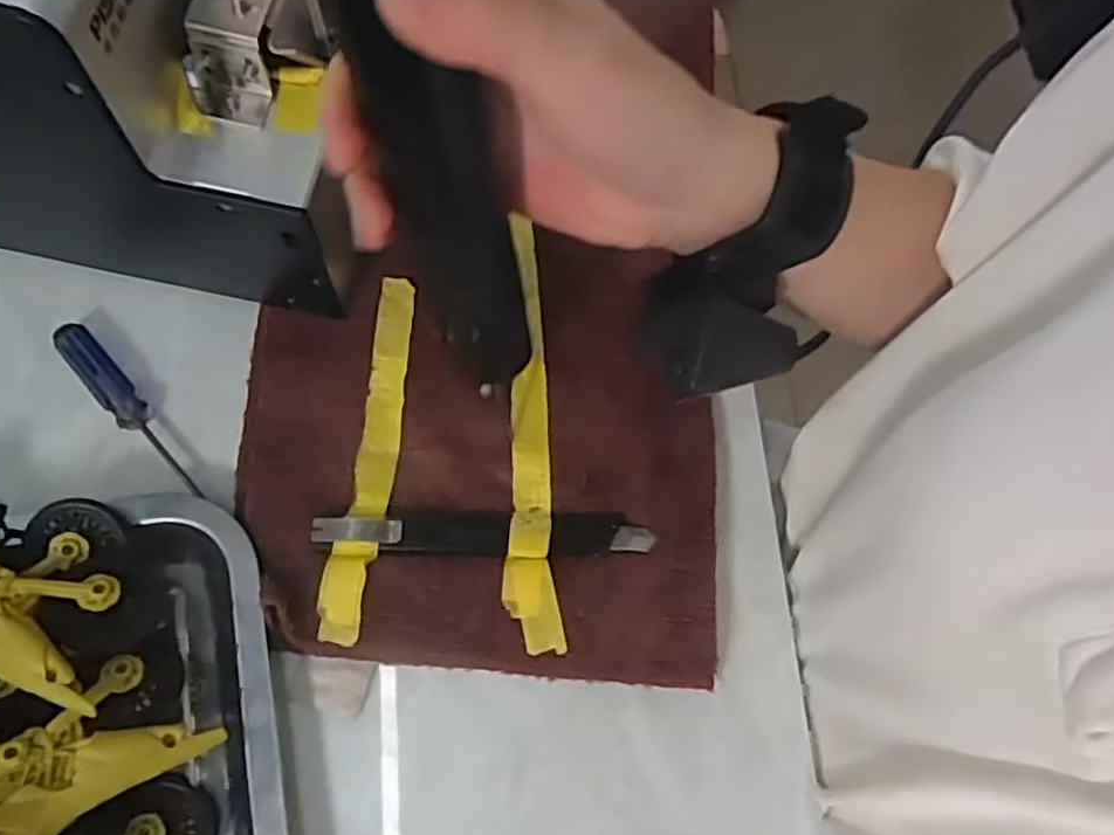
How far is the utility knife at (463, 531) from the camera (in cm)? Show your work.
Edges: (310, 531), (656, 538)
Real size across the line of sight ≈ 14.0 cm
Size in the image = √((656 - 310)² + (538 - 531)²) = 346 px
Focal length ≈ 790 px
Depth = focal length × real size / size in the image = 790 × 14.0 / 346 = 32.0 cm
